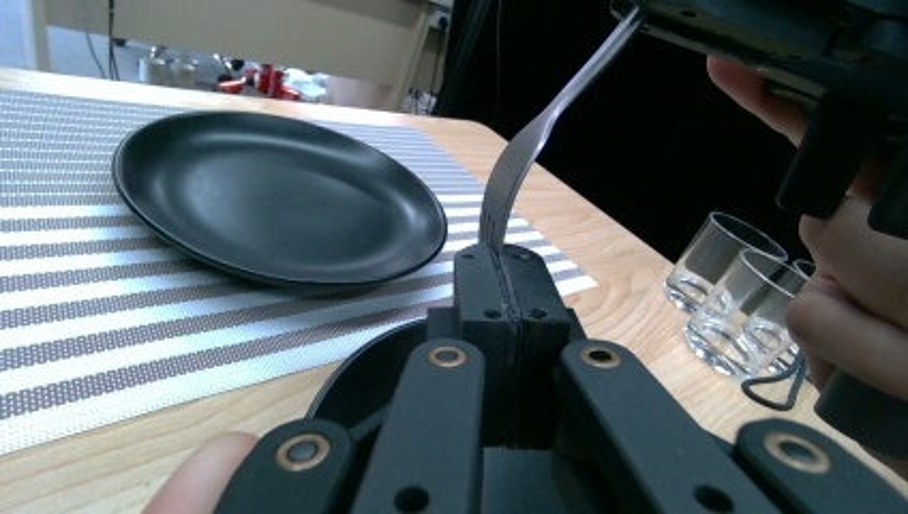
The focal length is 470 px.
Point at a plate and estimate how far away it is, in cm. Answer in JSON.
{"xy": [266, 193], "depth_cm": 32.5}
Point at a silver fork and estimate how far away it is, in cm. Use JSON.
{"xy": [615, 43], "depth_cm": 11.0}
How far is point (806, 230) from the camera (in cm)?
13.7
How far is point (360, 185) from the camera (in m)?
0.381
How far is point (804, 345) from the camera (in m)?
0.136
